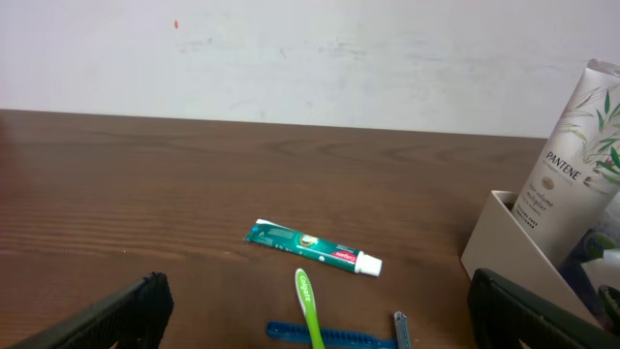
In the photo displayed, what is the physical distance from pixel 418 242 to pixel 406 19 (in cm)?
37.5

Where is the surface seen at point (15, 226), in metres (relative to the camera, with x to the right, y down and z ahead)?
(-0.316, 0.054, 0.332)

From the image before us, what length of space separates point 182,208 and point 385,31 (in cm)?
42.6

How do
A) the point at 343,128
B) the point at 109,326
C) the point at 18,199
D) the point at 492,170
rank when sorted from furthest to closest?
the point at 343,128, the point at 492,170, the point at 18,199, the point at 109,326

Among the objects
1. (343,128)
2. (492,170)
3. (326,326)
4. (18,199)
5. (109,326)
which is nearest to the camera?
(109,326)

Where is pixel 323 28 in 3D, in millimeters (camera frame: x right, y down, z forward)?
(18, -246, 524)

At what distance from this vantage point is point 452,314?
0.281 meters

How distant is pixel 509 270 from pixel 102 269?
36.1 centimetres

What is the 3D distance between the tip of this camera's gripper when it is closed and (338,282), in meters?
0.219

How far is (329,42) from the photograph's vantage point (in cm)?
53.6

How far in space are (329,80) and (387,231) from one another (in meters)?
0.316

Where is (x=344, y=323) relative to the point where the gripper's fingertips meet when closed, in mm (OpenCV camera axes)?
(28, 92, 171)

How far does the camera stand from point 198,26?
20.38 inches

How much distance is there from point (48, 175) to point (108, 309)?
0.457 m

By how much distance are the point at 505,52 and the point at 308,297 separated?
0.552 metres

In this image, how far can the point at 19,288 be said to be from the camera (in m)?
0.270

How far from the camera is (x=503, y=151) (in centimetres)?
58.0

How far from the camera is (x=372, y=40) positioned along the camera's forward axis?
537 mm

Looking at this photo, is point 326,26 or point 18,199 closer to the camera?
point 18,199

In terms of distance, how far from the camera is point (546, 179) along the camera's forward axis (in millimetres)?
239

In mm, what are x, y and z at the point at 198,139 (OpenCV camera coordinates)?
(-193, -62, 532)

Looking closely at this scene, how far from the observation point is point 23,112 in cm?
57.1

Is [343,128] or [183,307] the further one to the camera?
[343,128]

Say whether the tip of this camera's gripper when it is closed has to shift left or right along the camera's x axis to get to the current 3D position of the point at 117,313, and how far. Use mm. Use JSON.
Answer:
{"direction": "left", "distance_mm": 43}

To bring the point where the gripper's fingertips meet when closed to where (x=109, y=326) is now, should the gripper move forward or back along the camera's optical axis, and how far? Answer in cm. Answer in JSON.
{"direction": "back", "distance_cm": 2.7}

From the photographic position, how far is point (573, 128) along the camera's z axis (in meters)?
0.225
